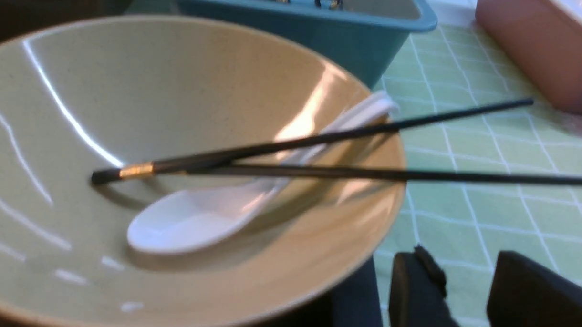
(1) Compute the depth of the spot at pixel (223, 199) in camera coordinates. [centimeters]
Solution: 25.7 cm
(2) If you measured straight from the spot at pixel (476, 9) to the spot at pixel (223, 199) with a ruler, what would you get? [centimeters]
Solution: 48.8 cm
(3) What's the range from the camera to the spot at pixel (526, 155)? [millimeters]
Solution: 366 mm
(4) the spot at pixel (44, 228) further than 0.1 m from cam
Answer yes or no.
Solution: Yes
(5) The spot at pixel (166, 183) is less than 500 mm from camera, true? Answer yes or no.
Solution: Yes
